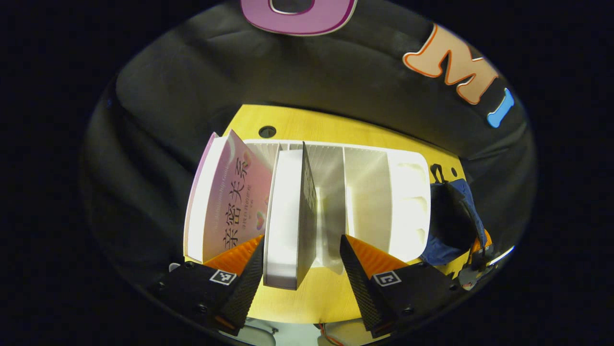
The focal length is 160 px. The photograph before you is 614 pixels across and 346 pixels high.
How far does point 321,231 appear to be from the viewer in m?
0.34

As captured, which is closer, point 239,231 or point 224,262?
point 224,262

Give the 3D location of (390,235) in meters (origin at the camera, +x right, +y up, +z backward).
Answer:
(0.136, -0.110, -0.205)

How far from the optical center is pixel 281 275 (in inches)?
4.17

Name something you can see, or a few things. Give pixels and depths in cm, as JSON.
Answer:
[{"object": "yellow wooden table", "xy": [307, 127], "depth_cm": 46.8}, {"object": "dark cover", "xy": [290, 216], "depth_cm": 13.2}, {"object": "pink book", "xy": [230, 202], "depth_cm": 14.3}]

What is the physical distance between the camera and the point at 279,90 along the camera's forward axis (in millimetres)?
375

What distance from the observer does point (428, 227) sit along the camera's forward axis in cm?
21.4

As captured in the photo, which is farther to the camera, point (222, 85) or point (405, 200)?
point (222, 85)

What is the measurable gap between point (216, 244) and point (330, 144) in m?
0.21

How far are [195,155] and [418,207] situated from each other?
76.0cm

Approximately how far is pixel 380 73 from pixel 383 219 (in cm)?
35.1

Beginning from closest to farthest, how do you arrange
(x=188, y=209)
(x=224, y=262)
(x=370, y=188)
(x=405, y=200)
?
1. (x=224, y=262)
2. (x=188, y=209)
3. (x=405, y=200)
4. (x=370, y=188)

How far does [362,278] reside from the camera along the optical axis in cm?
7.0

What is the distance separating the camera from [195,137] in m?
0.44

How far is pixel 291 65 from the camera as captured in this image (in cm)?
26.6

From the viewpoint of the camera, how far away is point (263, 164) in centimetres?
22.8

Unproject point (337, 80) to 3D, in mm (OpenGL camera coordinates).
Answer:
(76, 264, -303)

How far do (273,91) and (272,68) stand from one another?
0.10 meters
